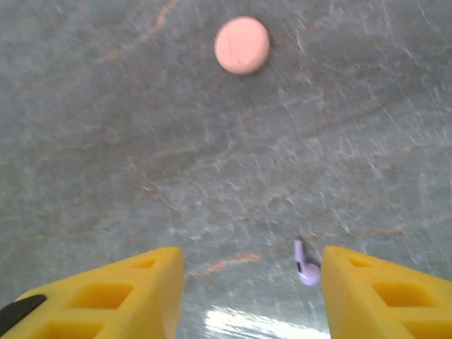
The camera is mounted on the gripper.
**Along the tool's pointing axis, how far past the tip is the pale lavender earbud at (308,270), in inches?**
4.0 inches

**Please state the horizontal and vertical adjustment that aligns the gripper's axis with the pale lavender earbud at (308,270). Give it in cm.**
4.2 centimeters right, 11.8 centimeters down

